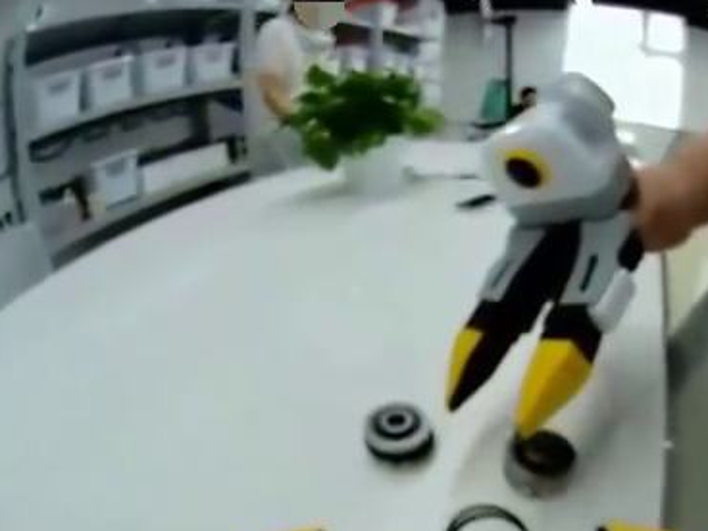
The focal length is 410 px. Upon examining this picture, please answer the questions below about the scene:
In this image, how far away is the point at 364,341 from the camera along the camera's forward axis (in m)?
0.356

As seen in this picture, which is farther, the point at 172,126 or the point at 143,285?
the point at 172,126

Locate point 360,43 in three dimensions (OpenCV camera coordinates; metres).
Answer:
(-0.063, -2.111, 3.498)

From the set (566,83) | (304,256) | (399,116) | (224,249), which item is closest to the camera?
(566,83)

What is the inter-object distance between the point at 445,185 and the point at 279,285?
22.23 inches

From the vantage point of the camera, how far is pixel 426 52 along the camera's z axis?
4.143m

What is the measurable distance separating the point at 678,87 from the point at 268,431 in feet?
17.473

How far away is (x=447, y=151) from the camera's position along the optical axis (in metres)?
1.528

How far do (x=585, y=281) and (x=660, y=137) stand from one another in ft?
16.016

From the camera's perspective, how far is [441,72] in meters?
4.284

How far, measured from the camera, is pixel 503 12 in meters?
4.334

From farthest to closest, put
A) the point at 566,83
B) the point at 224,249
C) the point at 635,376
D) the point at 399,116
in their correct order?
1. the point at 399,116
2. the point at 224,249
3. the point at 635,376
4. the point at 566,83

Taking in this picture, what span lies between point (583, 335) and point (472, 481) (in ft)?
0.348

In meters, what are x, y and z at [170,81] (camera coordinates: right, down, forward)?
(-1.099, -1.071, 2.020)

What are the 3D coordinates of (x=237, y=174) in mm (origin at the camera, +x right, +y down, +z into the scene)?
(-867, -679, 2875)

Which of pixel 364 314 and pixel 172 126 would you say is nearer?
pixel 364 314

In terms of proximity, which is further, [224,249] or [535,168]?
[224,249]

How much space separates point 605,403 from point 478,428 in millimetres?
97

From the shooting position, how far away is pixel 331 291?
463 millimetres

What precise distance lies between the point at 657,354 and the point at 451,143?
65.02 inches

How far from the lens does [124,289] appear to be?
1.996 ft

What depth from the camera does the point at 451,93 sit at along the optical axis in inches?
171.86

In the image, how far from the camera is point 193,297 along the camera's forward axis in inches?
20.33
